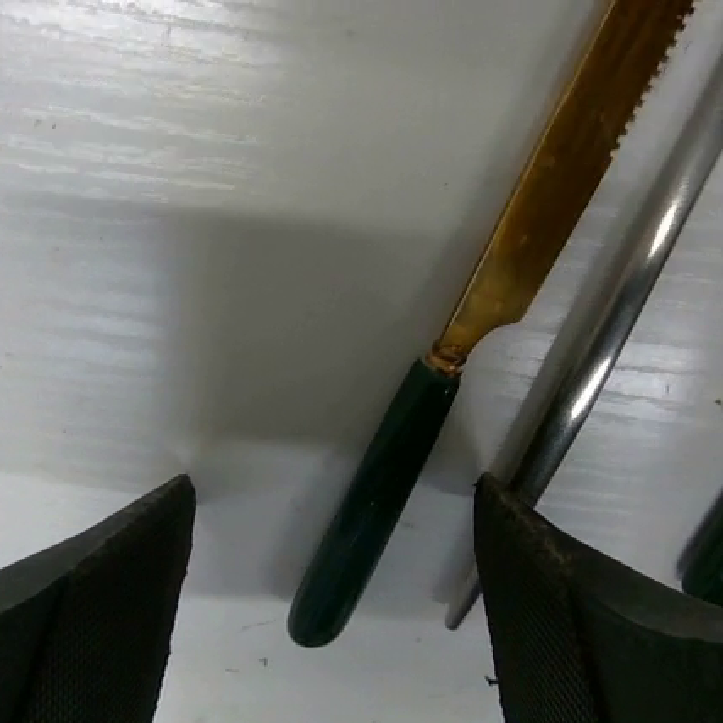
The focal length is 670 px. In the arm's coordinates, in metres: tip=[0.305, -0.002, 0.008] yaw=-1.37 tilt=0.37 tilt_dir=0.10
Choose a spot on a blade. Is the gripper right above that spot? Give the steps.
Blade: at (634, 38)
Going straight down, the gripper lands at: (330, 485)
Error right in the image ≈ 0.050 m
Error up in the image ≈ 0.088 m
Image right, in the arm's axes = (cos(yaw), sin(yaw)) = (cos(-1.37), sin(-1.37)) = (0.199, -0.980)
Image up, in the arm's axes = (-sin(yaw), cos(yaw)) = (0.980, 0.199)
Move = error right * image right + error up * image up = 0.050 * (0.199, -0.980) + 0.088 * (0.980, 0.199) = (0.096, -0.031) m
New position = tip + move = (0.305, -0.002) + (0.096, -0.031) = (0.401, -0.033) m
Distance to move = sqrt(0.096^2 + (-0.031)^2) = 0.101 m
Lined up (within 0.02 m)? 0.101 >= 0.02, so no
